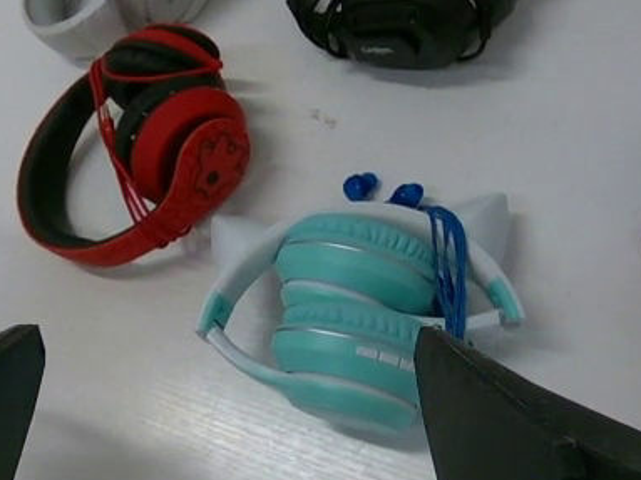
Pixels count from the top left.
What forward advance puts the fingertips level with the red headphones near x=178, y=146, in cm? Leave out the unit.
23.2
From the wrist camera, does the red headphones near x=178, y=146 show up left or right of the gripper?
left
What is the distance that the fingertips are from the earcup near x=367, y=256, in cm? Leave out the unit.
18.8
